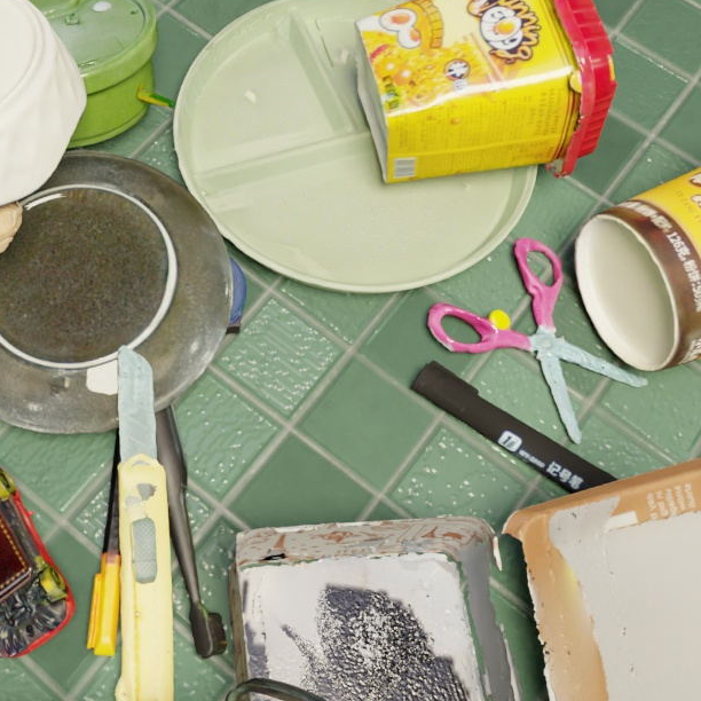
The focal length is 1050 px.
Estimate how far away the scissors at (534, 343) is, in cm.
62.2
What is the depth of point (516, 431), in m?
0.579
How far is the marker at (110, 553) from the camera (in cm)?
55.8
